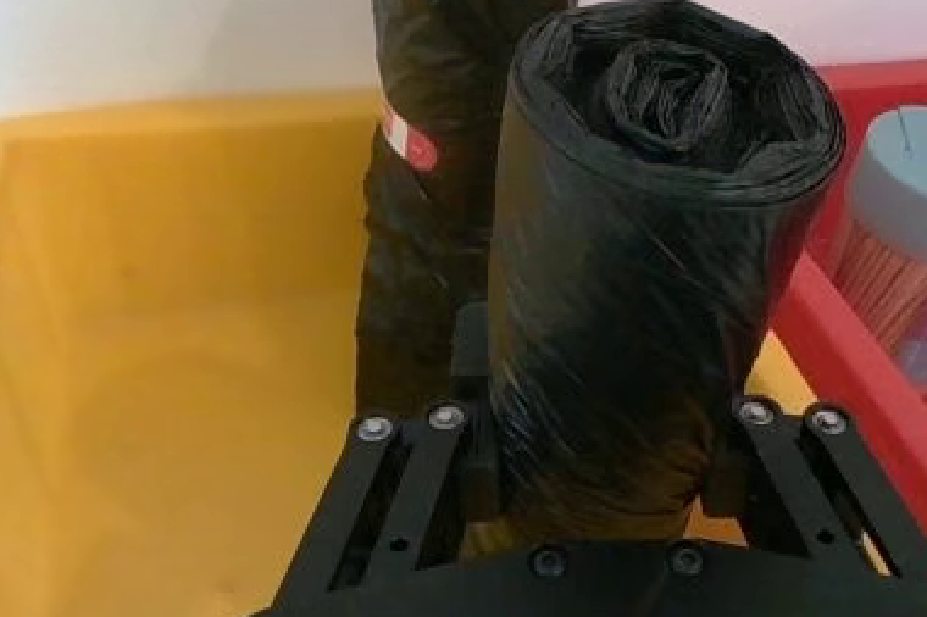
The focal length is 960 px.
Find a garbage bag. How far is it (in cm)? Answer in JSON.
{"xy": [652, 242], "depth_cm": 11.3}
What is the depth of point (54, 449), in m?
0.256
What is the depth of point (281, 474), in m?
0.260
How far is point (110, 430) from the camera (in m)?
0.265
